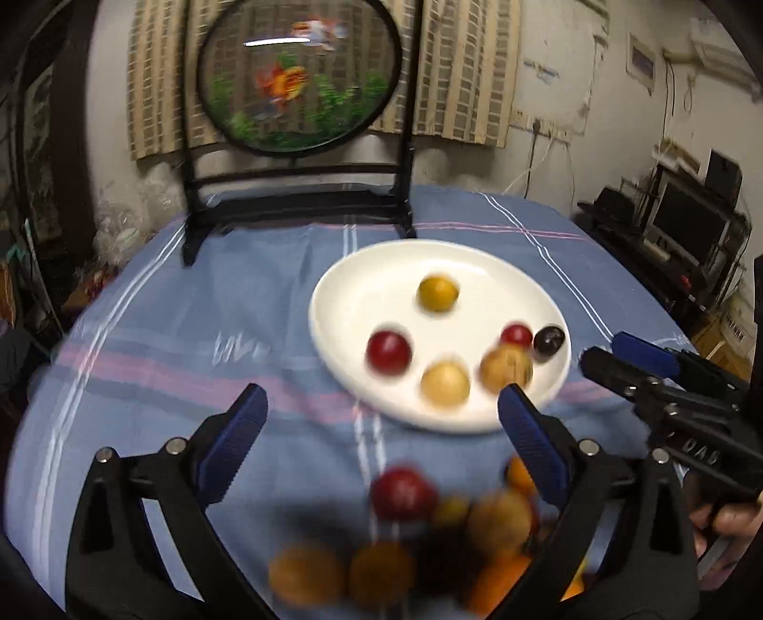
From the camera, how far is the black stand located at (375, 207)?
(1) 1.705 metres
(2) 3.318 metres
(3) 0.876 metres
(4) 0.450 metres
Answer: 4
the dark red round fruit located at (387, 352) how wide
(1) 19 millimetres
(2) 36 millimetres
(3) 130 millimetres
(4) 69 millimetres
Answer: 2
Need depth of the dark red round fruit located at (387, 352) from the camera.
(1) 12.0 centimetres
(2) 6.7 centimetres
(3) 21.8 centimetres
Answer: 3
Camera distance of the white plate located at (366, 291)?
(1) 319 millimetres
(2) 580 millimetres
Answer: 1
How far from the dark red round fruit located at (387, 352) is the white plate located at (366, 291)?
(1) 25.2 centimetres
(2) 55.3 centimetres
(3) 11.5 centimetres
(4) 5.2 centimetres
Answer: 3
